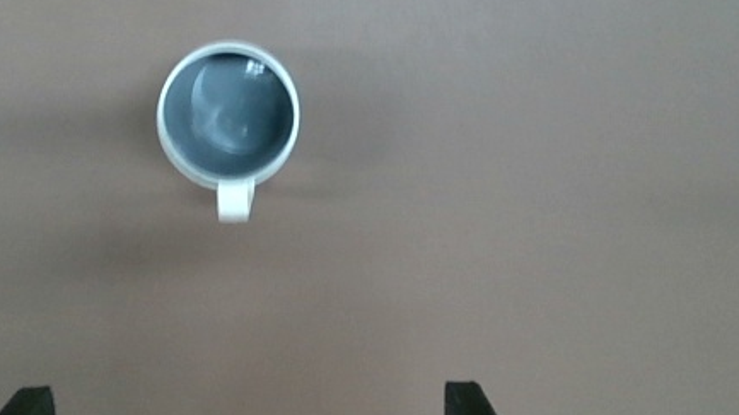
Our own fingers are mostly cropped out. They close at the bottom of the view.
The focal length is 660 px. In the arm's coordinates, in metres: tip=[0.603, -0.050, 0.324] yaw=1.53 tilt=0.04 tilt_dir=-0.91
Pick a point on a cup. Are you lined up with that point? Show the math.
Cup: at (227, 105)
Going straight down, the gripper lands at: (288, 173)
Offset right in the image ~ -0.041 m
Offset up in the image ~ 0.051 m
Image right, in the arm's axes = (cos(yaw), sin(yaw)) = (cos(1.53), sin(1.53)) = (0.041, 0.999)
Image up, in the arm's axes = (-sin(yaw), cos(yaw)) = (-0.999, 0.041)
Move = offset right * image right + offset up * image up = -0.041 * (0.041, 0.999) + 0.051 * (-0.999, 0.041) = (-0.053, -0.039) m
Goal = tip + move = (0.603, -0.050) + (-0.053, -0.039) = (0.550, -0.089) m
Distance to move = sqrt((-0.053)**2 + (-0.039)**2) = 0.066 m
Lined up (within 0.02 m)? 0.066 >= 0.02, so no
